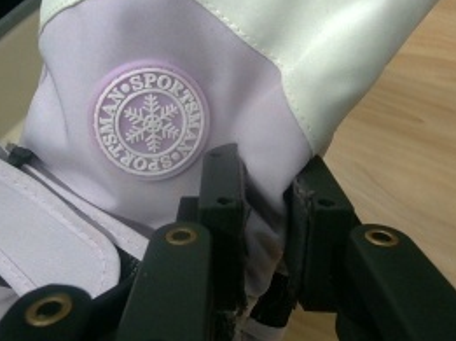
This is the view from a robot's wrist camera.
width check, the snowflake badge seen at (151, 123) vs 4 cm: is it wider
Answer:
no
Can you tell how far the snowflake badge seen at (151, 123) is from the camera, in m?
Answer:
~0.090 m
